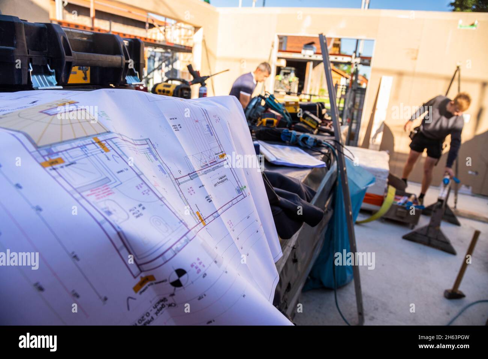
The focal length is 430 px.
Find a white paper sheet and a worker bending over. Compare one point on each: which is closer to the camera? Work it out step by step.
White paper sheet: pixel (288, 156), depth ≈ 241.7 cm
Worker bending over: pixel (436, 135), depth ≈ 469.7 cm
Comparison: 241.7 < 469.7
Closer: white paper sheet
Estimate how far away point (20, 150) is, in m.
1.040
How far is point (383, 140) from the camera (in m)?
6.375
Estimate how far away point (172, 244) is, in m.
1.056
